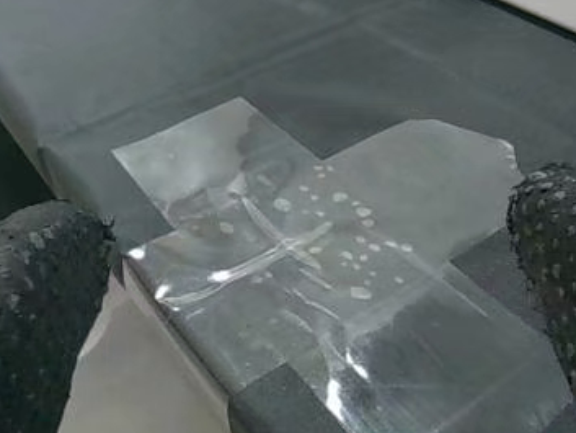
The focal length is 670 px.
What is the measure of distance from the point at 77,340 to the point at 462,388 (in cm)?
8.2

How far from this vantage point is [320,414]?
135 mm

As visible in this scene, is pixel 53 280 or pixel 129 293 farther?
pixel 129 293

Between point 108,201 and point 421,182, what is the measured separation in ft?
0.284

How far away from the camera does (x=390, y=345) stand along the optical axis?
14.6cm

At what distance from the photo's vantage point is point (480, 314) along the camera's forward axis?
0.151m

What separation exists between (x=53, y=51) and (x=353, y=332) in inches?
6.50

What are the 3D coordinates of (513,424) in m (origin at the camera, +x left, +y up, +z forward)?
(-0.043, -0.039, 0.132)

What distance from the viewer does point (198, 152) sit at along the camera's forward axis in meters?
0.197

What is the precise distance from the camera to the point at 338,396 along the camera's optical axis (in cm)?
13.7

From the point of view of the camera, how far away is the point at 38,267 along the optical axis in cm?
7.8

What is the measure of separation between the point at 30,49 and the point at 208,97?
80 mm

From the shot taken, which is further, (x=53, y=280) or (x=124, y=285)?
(x=124, y=285)

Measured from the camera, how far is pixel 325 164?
19.2cm

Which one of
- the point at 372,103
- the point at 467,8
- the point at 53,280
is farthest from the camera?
the point at 467,8

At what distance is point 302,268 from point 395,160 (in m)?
0.049

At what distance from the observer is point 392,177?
187 millimetres

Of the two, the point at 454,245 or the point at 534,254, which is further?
the point at 454,245

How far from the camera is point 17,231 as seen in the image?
0.269 feet

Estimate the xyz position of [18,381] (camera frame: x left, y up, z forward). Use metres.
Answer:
(0.028, -0.017, 0.071)

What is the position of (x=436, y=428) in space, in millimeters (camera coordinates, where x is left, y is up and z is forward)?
(-28, -40, 132)

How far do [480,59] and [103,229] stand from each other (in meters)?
0.173

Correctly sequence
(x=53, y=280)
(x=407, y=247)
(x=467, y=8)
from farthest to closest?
(x=467, y=8)
(x=407, y=247)
(x=53, y=280)
